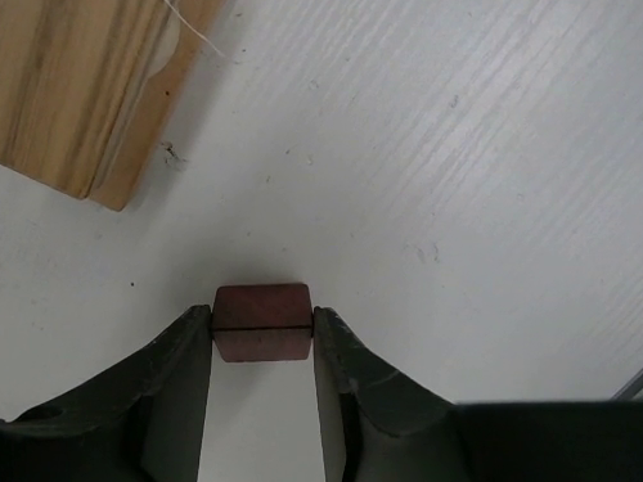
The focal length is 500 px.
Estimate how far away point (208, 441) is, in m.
0.185
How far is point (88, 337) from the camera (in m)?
0.167
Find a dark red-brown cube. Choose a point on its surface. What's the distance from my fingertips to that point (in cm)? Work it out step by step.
Where the fingertips would meet: pixel (260, 317), depth ≈ 14.9 cm
Dark red-brown cube: pixel (261, 309), depth ≈ 14.7 cm
Forward = object depth - fingertip depth = 14.7 - 14.9 = -0.2 cm
Right of the fingertips ≈ 0.0 cm
Down from the fingertips ≈ -0.3 cm
Total distance = √(forward² + right² + down²) = √((-0.2)² + 0.0² + (-0.3)²) = 0.4 cm
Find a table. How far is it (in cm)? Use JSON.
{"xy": [482, 179], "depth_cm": 15.2}
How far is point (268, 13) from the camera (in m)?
0.133
